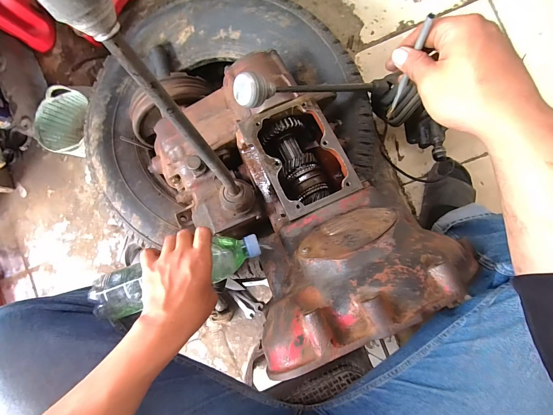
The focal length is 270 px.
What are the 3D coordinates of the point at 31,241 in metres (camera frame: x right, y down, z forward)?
(-0.808, 0.111, 0.899)

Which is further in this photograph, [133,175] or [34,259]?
[34,259]

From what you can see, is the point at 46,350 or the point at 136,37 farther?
the point at 136,37

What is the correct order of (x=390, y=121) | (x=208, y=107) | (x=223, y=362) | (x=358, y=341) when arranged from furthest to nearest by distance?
1. (x=223, y=362)
2. (x=390, y=121)
3. (x=208, y=107)
4. (x=358, y=341)

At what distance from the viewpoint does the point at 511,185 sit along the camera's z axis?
22.1 centimetres

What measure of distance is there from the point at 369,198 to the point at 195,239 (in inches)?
11.60

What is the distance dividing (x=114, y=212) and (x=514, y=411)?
75.8cm

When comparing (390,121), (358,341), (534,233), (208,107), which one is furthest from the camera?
(390,121)

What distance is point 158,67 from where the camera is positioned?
66.4 cm

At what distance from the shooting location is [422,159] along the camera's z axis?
74.9 centimetres

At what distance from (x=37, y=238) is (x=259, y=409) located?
0.931 metres

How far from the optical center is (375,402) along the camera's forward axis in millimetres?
349

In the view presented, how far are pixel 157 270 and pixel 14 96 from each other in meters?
0.855

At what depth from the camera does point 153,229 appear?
2.126 ft

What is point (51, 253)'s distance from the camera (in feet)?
2.935

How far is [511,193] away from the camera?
223 millimetres

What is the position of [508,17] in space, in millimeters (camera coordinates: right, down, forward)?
(591, -482, 692)

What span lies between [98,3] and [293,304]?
13.41 inches

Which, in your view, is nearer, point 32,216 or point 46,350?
point 46,350

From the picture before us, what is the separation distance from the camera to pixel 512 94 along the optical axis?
0.212 metres

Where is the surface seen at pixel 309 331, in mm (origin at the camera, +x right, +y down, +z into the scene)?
(39, 147, 323)

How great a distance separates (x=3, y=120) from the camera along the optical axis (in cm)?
82.5

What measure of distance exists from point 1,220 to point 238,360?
903 mm
